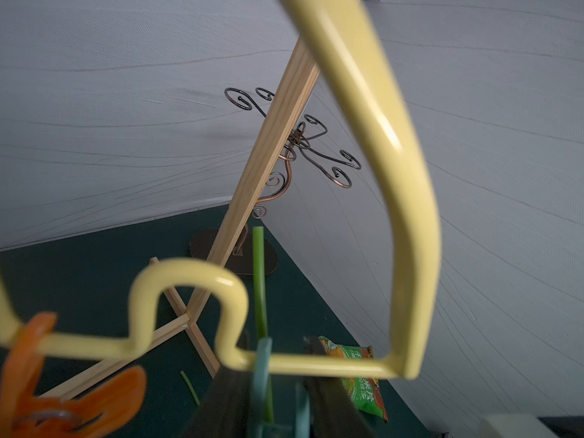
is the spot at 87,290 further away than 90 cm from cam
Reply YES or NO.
NO
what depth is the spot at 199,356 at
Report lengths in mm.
410 mm
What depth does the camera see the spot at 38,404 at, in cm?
8.1 cm
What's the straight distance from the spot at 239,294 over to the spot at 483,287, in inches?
21.3 in
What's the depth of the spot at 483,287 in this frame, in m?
0.467 m
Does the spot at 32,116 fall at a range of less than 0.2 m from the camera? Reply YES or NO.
NO
